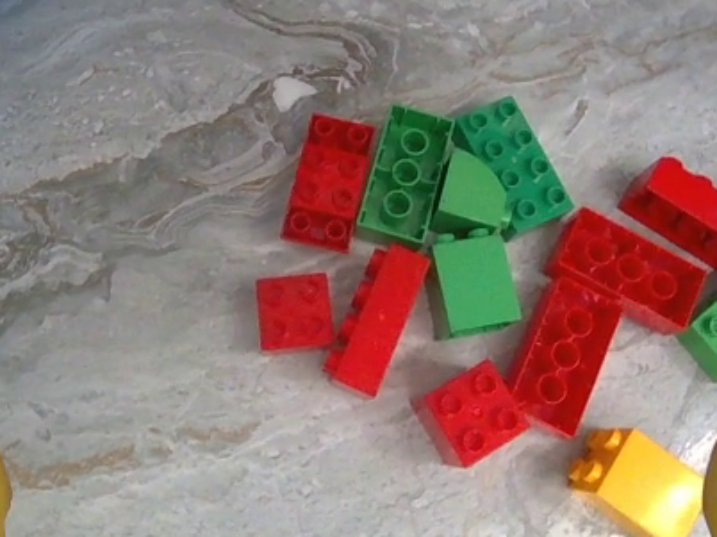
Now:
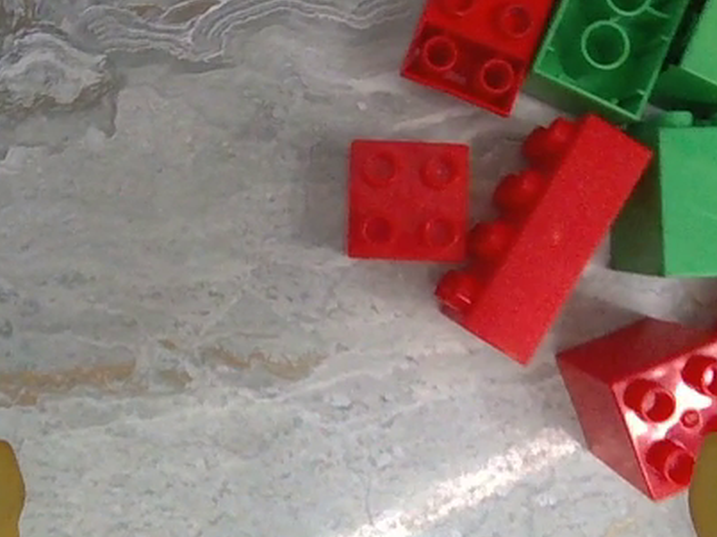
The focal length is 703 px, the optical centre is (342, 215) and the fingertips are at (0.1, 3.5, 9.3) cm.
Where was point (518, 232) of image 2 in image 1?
[358, 317]
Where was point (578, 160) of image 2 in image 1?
[387, 270]
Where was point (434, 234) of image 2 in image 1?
[311, 328]
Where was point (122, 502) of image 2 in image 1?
out of view
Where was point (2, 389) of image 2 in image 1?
[46, 477]
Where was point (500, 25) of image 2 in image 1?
[334, 201]
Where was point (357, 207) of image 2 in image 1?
[263, 319]
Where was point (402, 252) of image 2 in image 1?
[293, 342]
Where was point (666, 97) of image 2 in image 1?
[438, 227]
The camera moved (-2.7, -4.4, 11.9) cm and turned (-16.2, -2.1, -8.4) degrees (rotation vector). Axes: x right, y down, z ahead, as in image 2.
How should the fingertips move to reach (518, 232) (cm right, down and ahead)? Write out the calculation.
Same point in image 1: (358, 317)
Lens distortion: small
Without the rotation = (358, 317) rotated by (16.2, 2.1, 8.4) degrees = (383, 121)
Parallax in x = 383 - 518 = -135 px
Pixels from centre = 383 - 342 = 41 px
Depth = (focal length * move right - pixels from centre * move ahead) / parallax = (703 * (-2.7) - 41 * 11.9) / (-135) = (-1898.1 - 487.9) / (-135) = -2386 / (-135) = 17.7 cm
Right of the camera = (x - centre x) * depth / focal length = (518 - 342) * 17.7 / 703 = 4.4 cm
Down from the camera = (y - centre y) * depth / focal length = (232 - 215) * 17.7 / 703 = 0.4 cm
From the fingertips = (right, down, depth) - fingertips = (4.4, 0.4, 17.7) - (0.1, 3.5, 9.3) = (4.3, -3.1, 8.4) cm
Would closing now pinch that exact spot? no
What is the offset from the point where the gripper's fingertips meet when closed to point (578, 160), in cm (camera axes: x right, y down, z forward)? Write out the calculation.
Same point in image 1: (387, 270)
Lens distortion: small
Without the rotation = (387, 270) rotated by (16.2, 2.1, 8.4) degrees = (420, 78)
Parallax in x = 420 - 578 = -158 px
Pixels from centre = 420 - 342 = 78 px
Depth = (focal length * move right - pixels from centre * move ahead) / parallax = (703 * (-2.7) - 78 * 11.9) / (-158) = (-1898.1 - 928.2) / (-158) = -2826.3 / (-158) = 17.9 cm
Right of the camera = (x - centre x) * depth / focal length = (578 - 342) * 17.9 / 703 = 6.0 cm
Down from the camera = (y - centre y) * depth / focal length = (160 - 215) * 17.9 / 703 = -1.4 cm
From the fingertips = (right, down, depth) - fingertips = (6.0, -1.4, 17.9) - (0.1, 3.5, 9.3) = (5.9, -4.9, 8.6) cm
Would closing now pinch that exact spot? no
